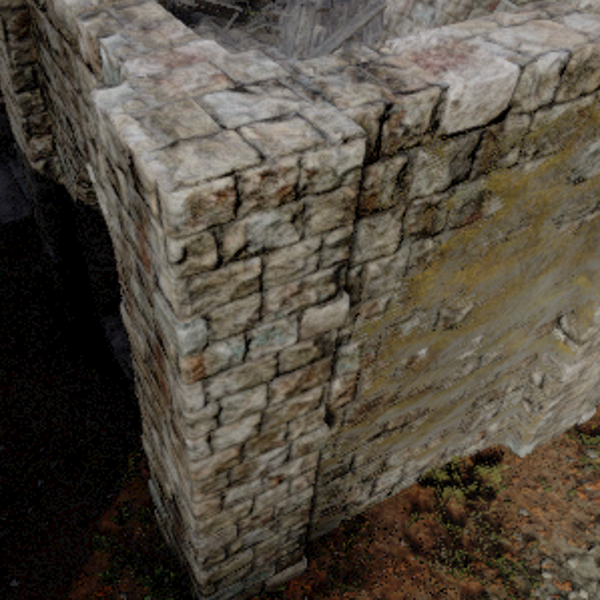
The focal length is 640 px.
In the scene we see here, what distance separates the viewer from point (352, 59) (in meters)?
4.60

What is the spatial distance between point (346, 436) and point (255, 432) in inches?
69.8

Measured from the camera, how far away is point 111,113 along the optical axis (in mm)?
3807

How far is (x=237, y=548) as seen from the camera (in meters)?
6.70

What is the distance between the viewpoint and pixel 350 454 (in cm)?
737

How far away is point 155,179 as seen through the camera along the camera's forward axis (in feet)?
11.2

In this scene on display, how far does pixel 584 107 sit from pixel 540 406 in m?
4.49

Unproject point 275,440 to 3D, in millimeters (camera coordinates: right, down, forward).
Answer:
(-253, 1174, 5664)

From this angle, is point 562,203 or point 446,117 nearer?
point 446,117

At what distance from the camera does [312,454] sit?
20.4 feet

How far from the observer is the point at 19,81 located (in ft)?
23.6

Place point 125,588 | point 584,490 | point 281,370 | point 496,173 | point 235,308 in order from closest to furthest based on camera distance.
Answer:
point 235,308 → point 281,370 → point 496,173 → point 125,588 → point 584,490

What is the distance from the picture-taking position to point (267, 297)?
434cm

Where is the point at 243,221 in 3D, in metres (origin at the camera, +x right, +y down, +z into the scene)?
(-0.35, -0.47, 3.76)

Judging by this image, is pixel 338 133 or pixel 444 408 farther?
pixel 444 408

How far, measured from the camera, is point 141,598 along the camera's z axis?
7.73m

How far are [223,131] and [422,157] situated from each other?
161cm

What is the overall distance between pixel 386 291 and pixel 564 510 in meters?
4.96

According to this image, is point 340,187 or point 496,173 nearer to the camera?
point 340,187

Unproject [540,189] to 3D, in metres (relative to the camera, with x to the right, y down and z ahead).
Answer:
(1.97, -0.97, 5.81)

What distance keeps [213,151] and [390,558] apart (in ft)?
20.8

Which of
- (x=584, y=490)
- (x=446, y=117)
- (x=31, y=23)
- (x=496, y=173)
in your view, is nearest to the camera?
(x=446, y=117)

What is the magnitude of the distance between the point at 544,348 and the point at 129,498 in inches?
218
